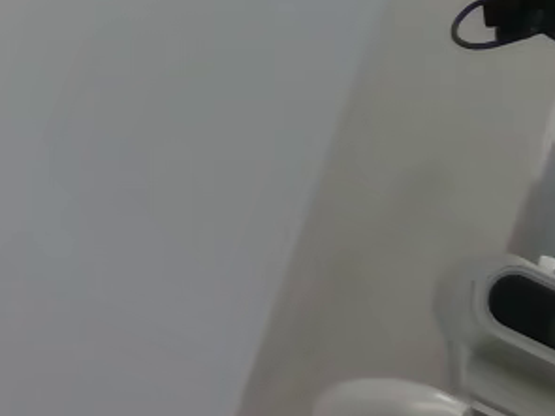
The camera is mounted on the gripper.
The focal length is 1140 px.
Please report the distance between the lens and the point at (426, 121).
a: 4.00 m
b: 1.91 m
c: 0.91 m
b

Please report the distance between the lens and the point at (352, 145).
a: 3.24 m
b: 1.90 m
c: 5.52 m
b

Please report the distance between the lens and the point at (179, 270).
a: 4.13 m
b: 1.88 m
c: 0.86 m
c

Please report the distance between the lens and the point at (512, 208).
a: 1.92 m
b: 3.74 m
a

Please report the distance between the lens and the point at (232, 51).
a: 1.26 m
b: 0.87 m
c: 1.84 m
b

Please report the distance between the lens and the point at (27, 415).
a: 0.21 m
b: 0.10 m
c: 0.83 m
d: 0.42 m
c

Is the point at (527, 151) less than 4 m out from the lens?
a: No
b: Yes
b

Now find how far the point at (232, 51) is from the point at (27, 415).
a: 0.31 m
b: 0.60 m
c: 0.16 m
a

